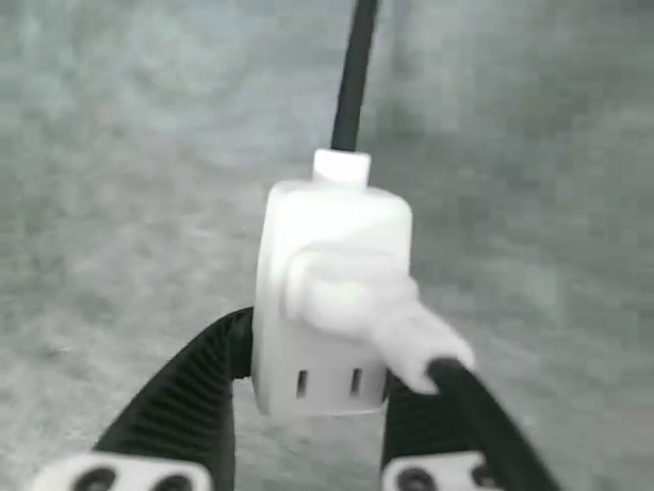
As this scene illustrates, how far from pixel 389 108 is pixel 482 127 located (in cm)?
2.4

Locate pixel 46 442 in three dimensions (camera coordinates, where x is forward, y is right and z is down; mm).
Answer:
(164, -103, 70)

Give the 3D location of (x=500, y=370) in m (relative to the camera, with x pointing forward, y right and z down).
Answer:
(0.148, 0.052, 0.040)

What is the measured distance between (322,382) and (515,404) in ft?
0.282

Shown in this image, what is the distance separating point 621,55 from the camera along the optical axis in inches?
4.36

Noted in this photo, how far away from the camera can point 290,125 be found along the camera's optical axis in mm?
119

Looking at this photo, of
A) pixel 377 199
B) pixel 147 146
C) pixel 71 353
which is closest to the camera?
pixel 377 199

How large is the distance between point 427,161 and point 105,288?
0.332 feet

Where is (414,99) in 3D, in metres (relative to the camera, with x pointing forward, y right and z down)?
(0.115, 0.019, -0.037)

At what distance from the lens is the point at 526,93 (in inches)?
4.51

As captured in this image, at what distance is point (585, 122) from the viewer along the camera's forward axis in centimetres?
11.7

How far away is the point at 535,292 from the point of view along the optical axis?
0.137 meters

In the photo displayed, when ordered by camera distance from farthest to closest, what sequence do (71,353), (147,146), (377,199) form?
(71,353) > (147,146) > (377,199)

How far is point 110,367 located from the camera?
0.492ft

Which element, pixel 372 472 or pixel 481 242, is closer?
pixel 481 242

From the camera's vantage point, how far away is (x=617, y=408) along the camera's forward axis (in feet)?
0.503

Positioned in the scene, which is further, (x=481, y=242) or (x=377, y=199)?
(x=481, y=242)

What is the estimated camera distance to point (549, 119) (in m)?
0.117

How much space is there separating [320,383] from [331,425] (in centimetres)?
6.8

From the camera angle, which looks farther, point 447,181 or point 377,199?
point 447,181

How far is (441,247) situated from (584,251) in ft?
0.132

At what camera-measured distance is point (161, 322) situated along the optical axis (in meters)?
0.143

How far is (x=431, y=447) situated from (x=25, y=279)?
0.127 metres
